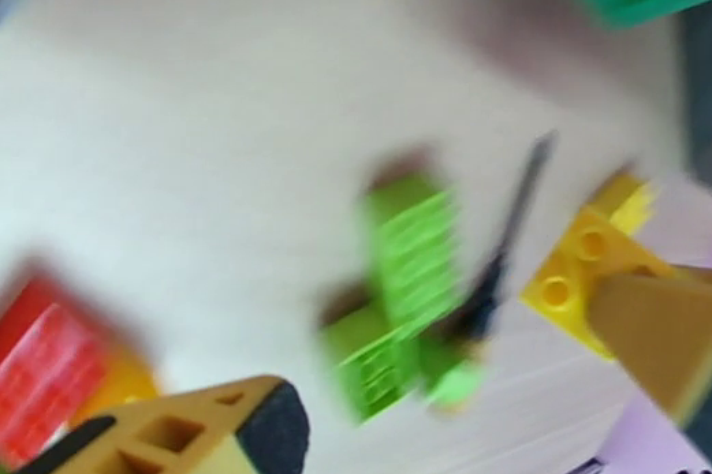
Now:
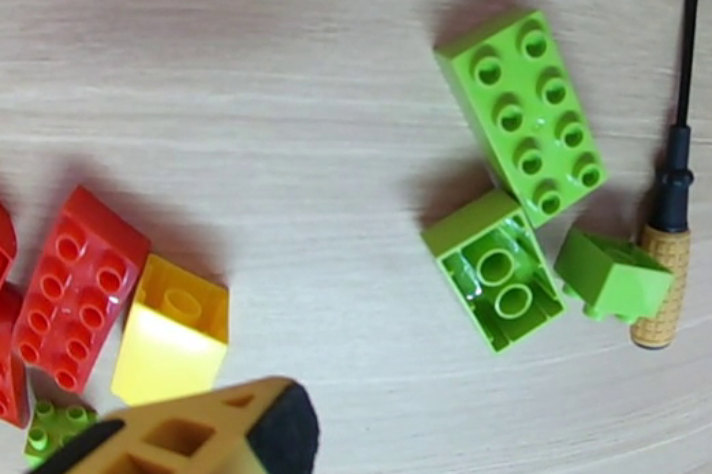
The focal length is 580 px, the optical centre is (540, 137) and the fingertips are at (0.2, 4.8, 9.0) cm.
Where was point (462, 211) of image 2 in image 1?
[345, 319]
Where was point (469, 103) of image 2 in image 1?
[374, 244]
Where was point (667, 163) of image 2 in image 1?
[481, 289]
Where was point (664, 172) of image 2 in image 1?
[478, 296]
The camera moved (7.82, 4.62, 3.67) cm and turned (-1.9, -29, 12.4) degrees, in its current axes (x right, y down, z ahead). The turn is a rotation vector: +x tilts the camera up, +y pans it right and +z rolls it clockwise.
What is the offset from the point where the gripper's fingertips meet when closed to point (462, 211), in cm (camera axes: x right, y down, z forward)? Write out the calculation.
Match in image 1: (345, 319)
Lens distortion: small
With the camera's turn undone = (345, 319) rotated by (1.9, 29, -12.4) degrees = (685, 299)
Parallax in x = 685 - 462 = 223 px
Pixels from centre = 685 - 540 = 145 px
Depth = (focal length · move right - pixels from centre · move ahead) / parallax = (580 · 7.82 - 145 · 3.67) / 223 = (4535.6 - 532.15) / 223 = 4003.45 / 223 = 18.0 cm
Right of the camera = (x - centre x) · depth / focal length = (462 - 540) · 18.0 / 580 = -2.4 cm
Down from the camera = (y - centre y) · depth / focal length = (211 - 137) · 18.0 / 580 = 2.3 cm
Offset = (right, down, depth) - fingertips = (-2.4, 2.3, 18.0) - (0.2, 4.8, 9.0) = (-2.6, -2.5, 9.0) cm
If I closed now, would that point be between the fingertips? no
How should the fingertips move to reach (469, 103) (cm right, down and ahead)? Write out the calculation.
Match in image 1: (374, 244)
Lens distortion: small
With the camera's turn undone = (374, 244) rotated by (1.9, 29, -12.4) degrees = (697, 224)
Parallax in x = 697 - 469 = 228 px
Pixels from centre = 697 - 540 = 157 px
Depth = (focal length · move right - pixels from centre · move ahead) / parallax = (580 · 7.82 - 157 · 3.67) / 228 = (4535.6 - 576.19) / 228 = 3959.41 / 228 = 17.4 cm
Right of the camera = (x - centre x) · depth / focal length = (469 - 540) · 17.4 / 580 = -2.1 cm
Down from the camera = (y - centre y) · depth / focal length = (103 - 137) · 17.4 / 580 = -1.0 cm
Offset = (right, down, depth) - fingertips = (-2.1, -1.0, 17.4) - (0.2, 4.8, 9.0) = (-2.3, -5.8, 8.4) cm
If I closed now, would that point be between the fingertips? no
